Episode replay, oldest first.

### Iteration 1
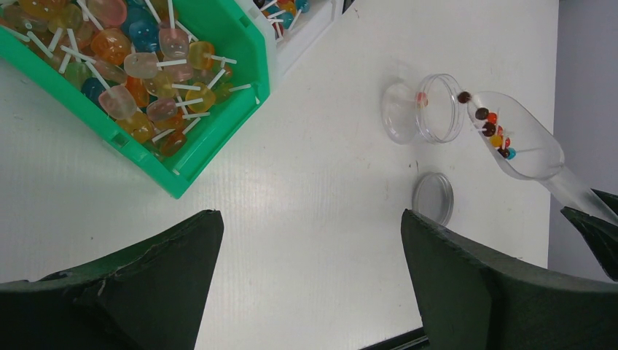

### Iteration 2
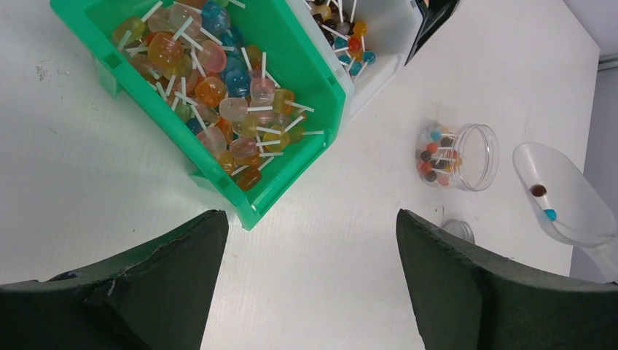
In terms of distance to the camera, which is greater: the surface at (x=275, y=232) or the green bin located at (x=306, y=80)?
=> The surface at (x=275, y=232).
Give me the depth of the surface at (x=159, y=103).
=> 17.5 cm.
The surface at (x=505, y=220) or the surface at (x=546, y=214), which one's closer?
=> The surface at (x=546, y=214).
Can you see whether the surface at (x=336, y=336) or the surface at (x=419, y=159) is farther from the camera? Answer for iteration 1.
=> The surface at (x=419, y=159).
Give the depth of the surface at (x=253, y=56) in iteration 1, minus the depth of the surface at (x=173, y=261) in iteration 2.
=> 13.5 cm.
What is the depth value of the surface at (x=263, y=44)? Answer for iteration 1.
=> 22.5 cm.
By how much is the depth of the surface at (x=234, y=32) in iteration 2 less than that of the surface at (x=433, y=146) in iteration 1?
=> 21.1 cm.
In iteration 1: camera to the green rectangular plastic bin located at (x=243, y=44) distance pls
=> 22.4 cm.
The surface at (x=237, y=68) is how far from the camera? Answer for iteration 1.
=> 24.8 cm.
